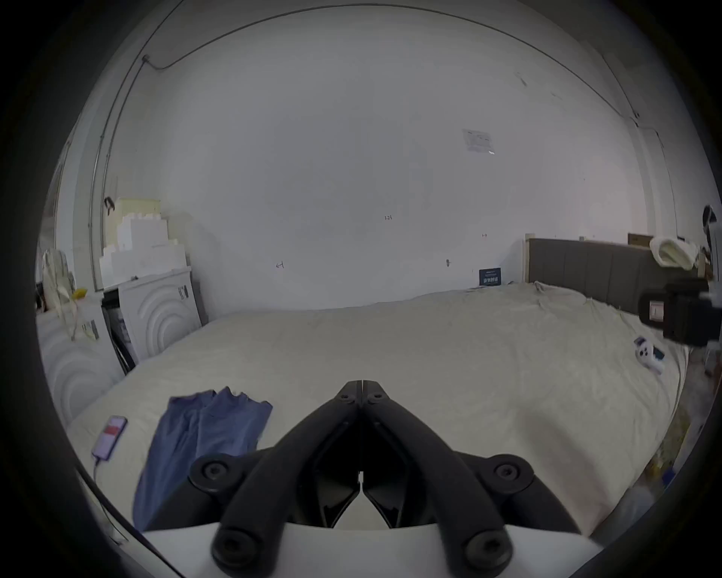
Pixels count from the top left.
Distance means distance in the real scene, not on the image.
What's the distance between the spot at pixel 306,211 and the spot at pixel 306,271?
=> about 34.1 centimetres
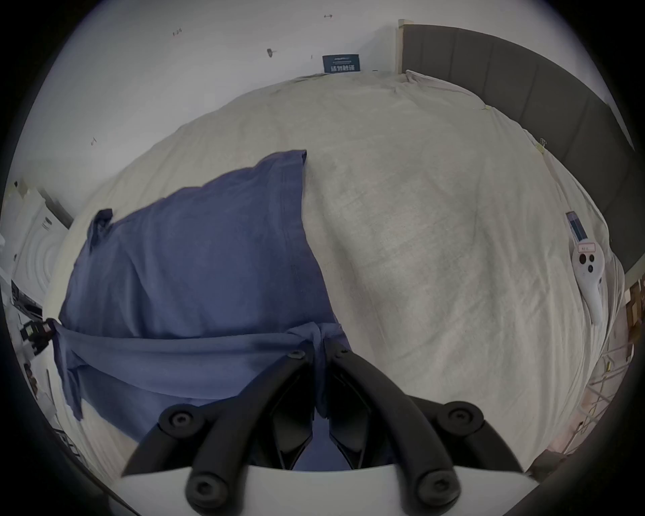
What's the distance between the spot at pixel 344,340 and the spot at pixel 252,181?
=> about 17.9 centimetres
